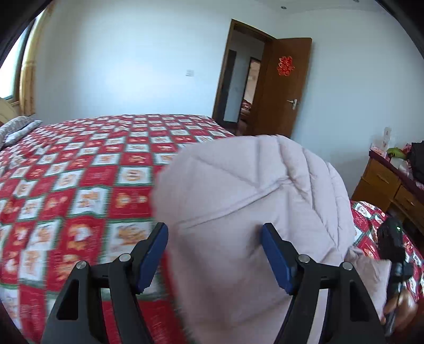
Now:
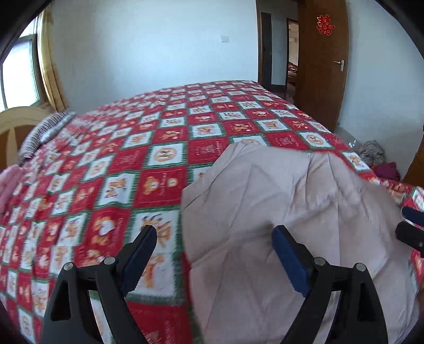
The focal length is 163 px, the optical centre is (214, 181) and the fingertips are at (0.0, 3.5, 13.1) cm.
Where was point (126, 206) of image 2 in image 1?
[100, 216]
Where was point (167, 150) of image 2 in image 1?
[135, 171]
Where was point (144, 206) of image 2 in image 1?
[117, 217]
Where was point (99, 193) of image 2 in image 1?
[71, 203]
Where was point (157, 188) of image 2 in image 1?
[129, 203]
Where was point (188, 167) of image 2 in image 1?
[155, 187]
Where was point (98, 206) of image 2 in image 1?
[71, 214]
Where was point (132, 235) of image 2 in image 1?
[109, 241]
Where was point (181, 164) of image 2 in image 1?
[149, 185]
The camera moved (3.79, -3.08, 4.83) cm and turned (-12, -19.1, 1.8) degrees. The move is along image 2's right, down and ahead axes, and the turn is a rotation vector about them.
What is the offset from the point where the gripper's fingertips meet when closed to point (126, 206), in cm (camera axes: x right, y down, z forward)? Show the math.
In image 1: (100, 216)
Lens distortion: too large to triangulate
Depth ≈ 24.3 cm
Right of the camera ≈ -14.8 cm
Down from the camera ≈ 4.1 cm
Offset = (right, down, depth) - fingertips = (-14.8, 4.1, 24.3) - (0.0, 3.5, 13.1) = (-14.8, 0.6, 11.2) cm
Between the fingers? no
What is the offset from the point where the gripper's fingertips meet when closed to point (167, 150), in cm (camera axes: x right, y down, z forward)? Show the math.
In image 1: (135, 171)
Lens distortion: too large to triangulate
Depth ≈ 35.2 cm
Right of the camera ≈ -10.5 cm
Down from the camera ≈ -7.2 cm
Offset = (right, down, depth) - fingertips = (-10.5, -7.2, 35.2) - (0.0, 3.5, 13.1) = (-10.5, -10.7, 22.1) cm
Between the fingers? no
